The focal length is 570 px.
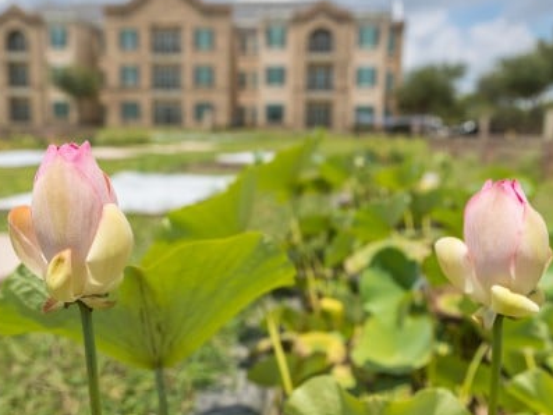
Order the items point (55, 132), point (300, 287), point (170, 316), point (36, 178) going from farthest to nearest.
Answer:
point (55, 132) > point (300, 287) > point (170, 316) > point (36, 178)

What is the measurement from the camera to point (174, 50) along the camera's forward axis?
27750mm

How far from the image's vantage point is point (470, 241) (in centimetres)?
51

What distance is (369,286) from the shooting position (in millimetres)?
1297

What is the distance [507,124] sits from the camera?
73.5 ft

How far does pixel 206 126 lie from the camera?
26.5 meters

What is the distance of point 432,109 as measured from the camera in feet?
99.0

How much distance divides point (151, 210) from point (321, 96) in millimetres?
24737

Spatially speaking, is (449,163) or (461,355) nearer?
(461,355)

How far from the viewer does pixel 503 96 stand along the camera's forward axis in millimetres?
30163

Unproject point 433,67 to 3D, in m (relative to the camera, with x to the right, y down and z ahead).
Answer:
(8.27, -7.34, 30.15)

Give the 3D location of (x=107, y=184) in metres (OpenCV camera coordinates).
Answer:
(-0.14, -0.02, 0.47)

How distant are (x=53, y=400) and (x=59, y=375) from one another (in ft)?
0.47

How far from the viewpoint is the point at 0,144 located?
13.3 metres

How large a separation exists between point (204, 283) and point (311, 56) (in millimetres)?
28095

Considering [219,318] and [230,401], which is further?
[230,401]

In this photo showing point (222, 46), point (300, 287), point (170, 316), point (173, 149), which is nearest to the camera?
point (170, 316)

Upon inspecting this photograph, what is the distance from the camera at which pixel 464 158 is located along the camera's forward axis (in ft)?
37.6

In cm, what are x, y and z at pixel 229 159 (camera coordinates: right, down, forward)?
(-80, -80, 953)

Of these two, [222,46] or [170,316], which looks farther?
[222,46]

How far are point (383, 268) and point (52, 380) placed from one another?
3.08 feet

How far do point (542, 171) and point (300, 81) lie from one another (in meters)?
20.5

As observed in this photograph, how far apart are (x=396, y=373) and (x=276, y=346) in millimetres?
286
